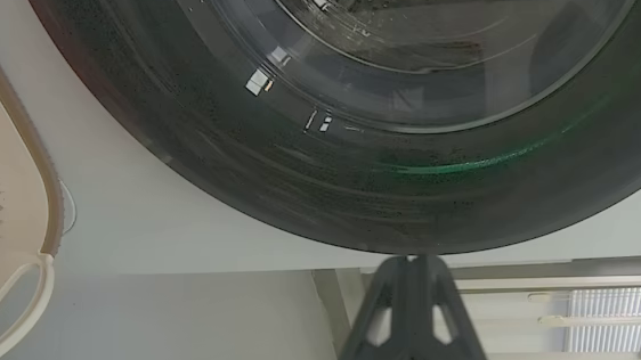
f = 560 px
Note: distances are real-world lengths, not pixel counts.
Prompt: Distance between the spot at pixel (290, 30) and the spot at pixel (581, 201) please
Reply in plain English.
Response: The distance from the spot at pixel (290, 30) to the spot at pixel (581, 201) is 25.3 cm.

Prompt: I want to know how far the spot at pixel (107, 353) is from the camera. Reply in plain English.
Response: From the look of it, the spot at pixel (107, 353) is 79.1 cm from the camera.

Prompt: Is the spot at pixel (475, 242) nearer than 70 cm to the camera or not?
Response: Yes.

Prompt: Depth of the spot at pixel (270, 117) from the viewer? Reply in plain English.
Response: Looking through the camera, the spot at pixel (270, 117) is about 41.8 cm away.

